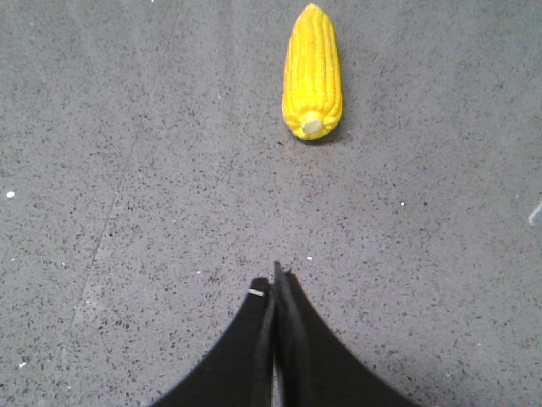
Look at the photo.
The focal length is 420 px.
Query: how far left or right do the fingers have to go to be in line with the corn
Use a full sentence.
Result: The side-to-side move that centers the gripper on the corn is 3.1 cm to the right.
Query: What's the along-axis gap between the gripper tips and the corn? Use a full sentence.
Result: Looking down the gripper's axis, the fingertips are behind the corn by 23.6 cm.
